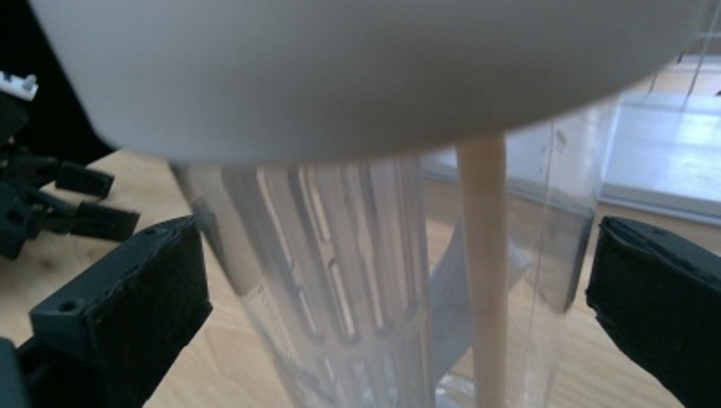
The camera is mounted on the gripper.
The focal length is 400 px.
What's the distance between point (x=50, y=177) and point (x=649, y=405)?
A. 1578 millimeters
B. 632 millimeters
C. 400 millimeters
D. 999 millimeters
C
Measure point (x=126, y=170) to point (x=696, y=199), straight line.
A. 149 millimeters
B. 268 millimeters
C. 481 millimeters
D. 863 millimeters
C
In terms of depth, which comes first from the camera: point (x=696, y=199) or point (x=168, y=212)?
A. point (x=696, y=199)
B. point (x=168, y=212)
A
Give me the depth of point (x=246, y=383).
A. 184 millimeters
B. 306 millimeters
A
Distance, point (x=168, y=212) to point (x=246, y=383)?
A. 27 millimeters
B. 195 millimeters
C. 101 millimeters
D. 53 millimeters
B
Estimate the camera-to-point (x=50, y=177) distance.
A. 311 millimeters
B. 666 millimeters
A
